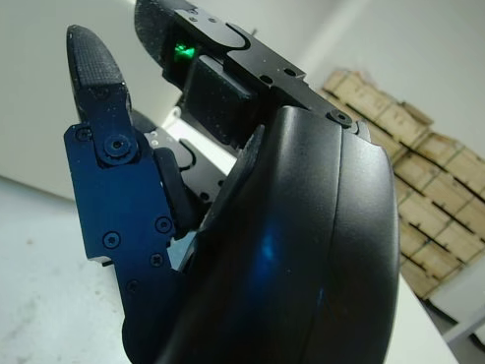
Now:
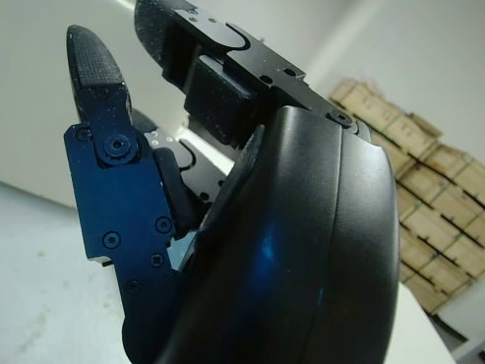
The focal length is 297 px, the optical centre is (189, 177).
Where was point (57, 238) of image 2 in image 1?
[47, 227]
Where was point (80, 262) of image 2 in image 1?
[71, 251]
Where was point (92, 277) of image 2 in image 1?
[84, 265]
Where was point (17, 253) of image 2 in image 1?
[5, 241]
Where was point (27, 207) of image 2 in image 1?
[15, 196]
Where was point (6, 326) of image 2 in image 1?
out of view
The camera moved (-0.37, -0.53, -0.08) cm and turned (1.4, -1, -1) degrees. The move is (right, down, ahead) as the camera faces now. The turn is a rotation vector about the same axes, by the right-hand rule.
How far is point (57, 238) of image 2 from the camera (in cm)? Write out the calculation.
Match in image 1: (47, 227)
Lens distortion: small
Without the rotation = (47, 227) rotated by (-1.4, 1, 1) degrees = (52, 232)
Disparity in y = 232 - 238 = -6 px, too small to triangulate
Depth by eye ≈ 21.8 cm
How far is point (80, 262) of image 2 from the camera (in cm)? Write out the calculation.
Match in image 1: (71, 251)
Lens distortion: small
Without the rotation = (71, 251) rotated by (-1.4, 1, 1) degrees = (75, 256)
Disparity in y = 256 - 262 = -6 px, too small to triangulate
Depth by eye ≈ 21.3 cm
